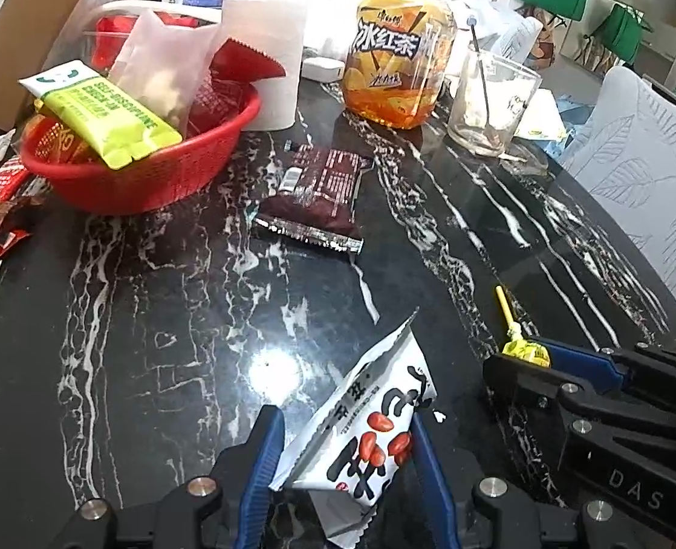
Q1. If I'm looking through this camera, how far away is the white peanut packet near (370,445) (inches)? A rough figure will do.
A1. 4

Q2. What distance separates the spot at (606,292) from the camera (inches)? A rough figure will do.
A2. 10

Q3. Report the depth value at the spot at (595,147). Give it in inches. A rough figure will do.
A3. 22

